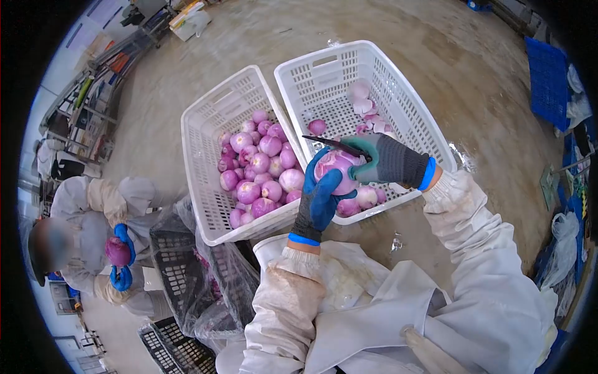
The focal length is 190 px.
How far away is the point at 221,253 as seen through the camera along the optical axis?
1.997ft

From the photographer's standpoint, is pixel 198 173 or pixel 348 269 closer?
pixel 348 269

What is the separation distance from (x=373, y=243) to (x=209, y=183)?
2.406 ft

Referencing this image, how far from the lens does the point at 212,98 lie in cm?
69.0

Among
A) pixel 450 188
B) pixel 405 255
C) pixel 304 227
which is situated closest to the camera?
pixel 450 188

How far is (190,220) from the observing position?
614 millimetres

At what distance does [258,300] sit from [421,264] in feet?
2.696

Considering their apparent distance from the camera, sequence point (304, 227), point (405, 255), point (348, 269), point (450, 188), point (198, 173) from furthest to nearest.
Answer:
point (405, 255)
point (198, 173)
point (348, 269)
point (304, 227)
point (450, 188)

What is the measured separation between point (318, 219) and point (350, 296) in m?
0.176

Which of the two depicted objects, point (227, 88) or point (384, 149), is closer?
point (384, 149)

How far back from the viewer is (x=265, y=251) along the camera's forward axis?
36.8cm

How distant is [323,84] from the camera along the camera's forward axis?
0.774 m

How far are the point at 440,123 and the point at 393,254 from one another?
2.495 feet

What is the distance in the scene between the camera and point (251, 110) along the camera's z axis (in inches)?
34.96

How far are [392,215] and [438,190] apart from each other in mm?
567

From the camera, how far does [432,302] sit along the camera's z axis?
225 millimetres

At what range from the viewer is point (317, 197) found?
296 mm

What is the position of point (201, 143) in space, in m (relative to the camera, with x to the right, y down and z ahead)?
(-0.510, -0.251, 0.761)

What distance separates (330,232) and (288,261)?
510 mm

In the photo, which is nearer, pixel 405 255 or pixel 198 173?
pixel 198 173

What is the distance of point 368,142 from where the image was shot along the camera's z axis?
274 mm

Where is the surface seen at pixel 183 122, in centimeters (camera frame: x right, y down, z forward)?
(-56.1, -32.7, 65.8)

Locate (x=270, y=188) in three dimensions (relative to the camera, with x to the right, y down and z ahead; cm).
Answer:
(-15.4, -3.2, 71.1)
